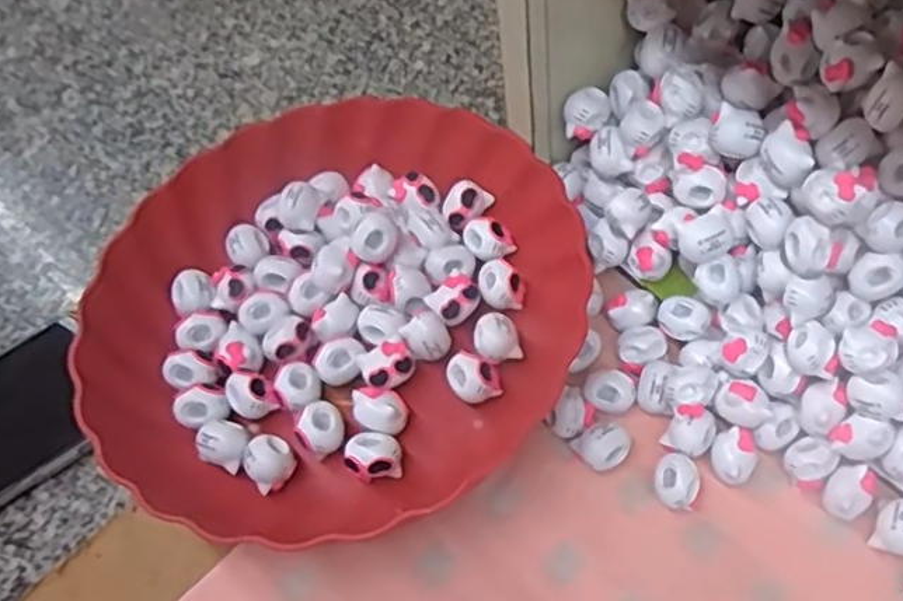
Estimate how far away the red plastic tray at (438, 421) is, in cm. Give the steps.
Edge pixels: (75, 324), (586, 324)
Real span ≈ 25.8 cm
Span in pixels = 586 - 75 = 511 px
Focal length ≈ 800 px
Depth = focal length × real span / span in pixels = 800 × 25.8 / 511 = 40.4 cm
